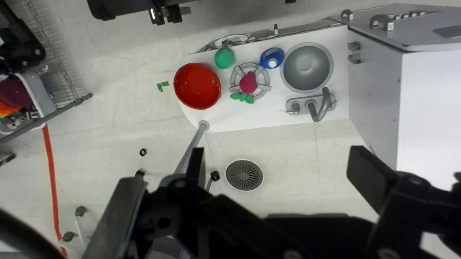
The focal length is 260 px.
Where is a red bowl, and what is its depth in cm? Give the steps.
Pixel: (196, 83)
Opposite edges: (173, 86), (220, 86)
Size in pixels = 220 - 173 = 47 px
Physical size ≈ 15.7 cm
Depth = focal length * physical size / size in pixels = 260 * 15.7 / 47 = 86.9 cm
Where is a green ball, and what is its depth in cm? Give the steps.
Pixel: (224, 57)
Opposite edges: (221, 48), (227, 67)
Size in pixels = sqrt((227 - 221)^2 + (67 - 48)^2) = 20 px
Physical size ≈ 6.4 cm
Depth = focal length * physical size / size in pixels = 260 * 6.4 / 20 = 83.2 cm
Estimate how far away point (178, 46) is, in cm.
135.4
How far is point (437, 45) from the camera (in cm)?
39.0
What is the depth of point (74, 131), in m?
1.73
